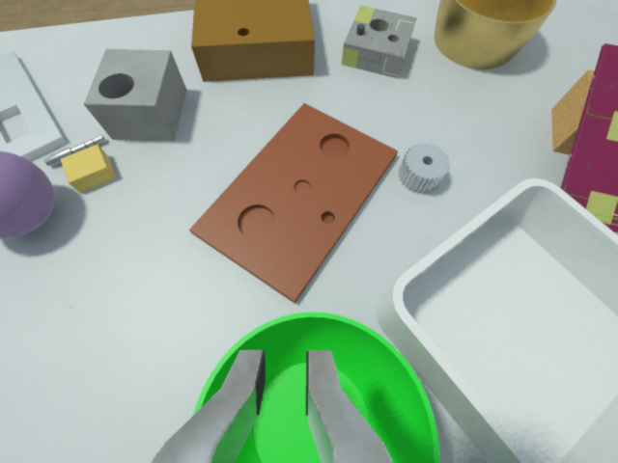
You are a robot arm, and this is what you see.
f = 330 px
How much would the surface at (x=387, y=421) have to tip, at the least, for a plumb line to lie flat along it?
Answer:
around 30 deg
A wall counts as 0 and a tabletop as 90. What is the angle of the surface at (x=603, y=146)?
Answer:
around 64 deg
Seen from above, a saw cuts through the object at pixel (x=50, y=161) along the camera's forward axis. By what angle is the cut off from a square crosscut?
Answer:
around 34 deg
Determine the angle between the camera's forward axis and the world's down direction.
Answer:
around 24 deg
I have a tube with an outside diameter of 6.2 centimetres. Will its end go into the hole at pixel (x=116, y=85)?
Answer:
no
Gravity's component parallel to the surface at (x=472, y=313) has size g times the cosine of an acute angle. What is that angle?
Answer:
around 90 deg
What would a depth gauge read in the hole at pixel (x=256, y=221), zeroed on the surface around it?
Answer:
around 0.6 centimetres
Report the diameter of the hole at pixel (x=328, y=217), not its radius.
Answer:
around 1.2 centimetres
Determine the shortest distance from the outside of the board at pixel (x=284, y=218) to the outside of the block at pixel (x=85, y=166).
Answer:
around 9.3 centimetres
